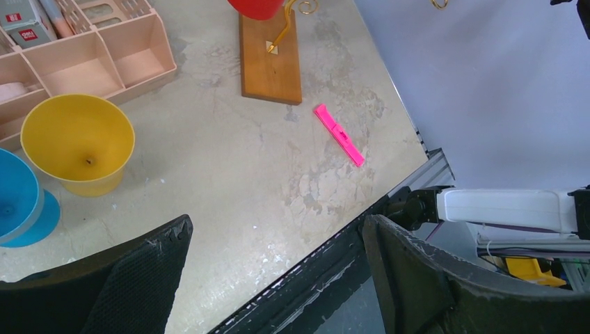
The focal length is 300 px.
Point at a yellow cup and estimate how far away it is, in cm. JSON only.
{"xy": [76, 143], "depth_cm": 33.2}
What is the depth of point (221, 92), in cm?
52.9
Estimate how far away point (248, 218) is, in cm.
50.8
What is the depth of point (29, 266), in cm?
35.3
